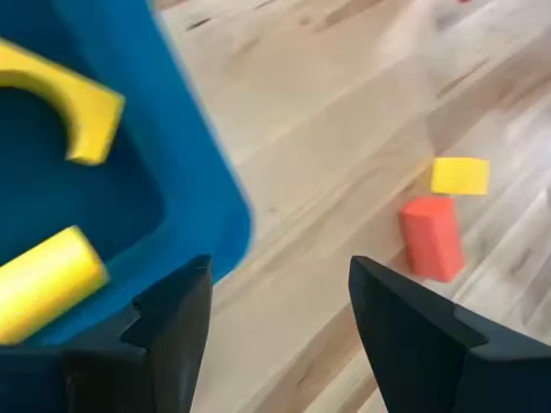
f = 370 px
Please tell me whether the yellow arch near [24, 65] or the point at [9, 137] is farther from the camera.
the point at [9, 137]
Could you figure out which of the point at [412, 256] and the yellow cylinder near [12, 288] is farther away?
the point at [412, 256]
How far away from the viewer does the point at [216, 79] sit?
20.5 cm
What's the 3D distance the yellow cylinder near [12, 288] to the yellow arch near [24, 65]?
8.3 cm
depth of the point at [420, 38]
30.0 cm
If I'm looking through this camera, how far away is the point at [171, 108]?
14.1 cm
